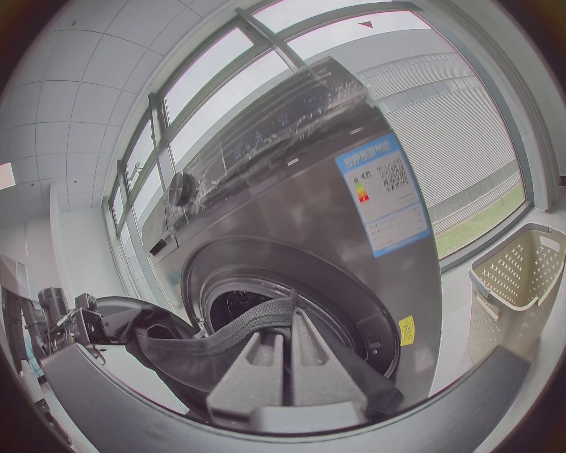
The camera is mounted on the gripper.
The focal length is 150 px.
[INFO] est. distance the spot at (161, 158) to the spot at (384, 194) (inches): 73.9
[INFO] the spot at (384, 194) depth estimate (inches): 5.2
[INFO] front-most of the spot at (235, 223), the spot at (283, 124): spot at (283, 124)
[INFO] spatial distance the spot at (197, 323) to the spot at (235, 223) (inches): 13.0
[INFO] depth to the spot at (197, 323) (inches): 12.8
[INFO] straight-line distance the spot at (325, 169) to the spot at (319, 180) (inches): 0.5
